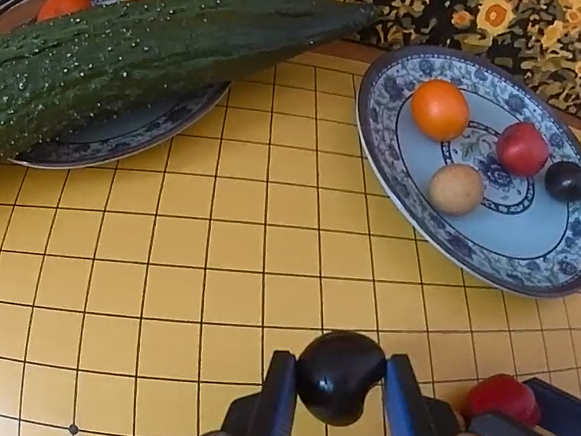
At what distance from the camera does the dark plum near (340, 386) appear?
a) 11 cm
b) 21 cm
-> a
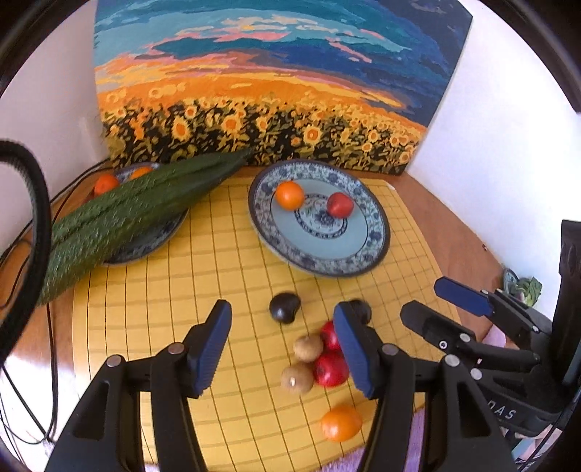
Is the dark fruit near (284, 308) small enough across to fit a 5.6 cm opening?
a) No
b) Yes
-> b
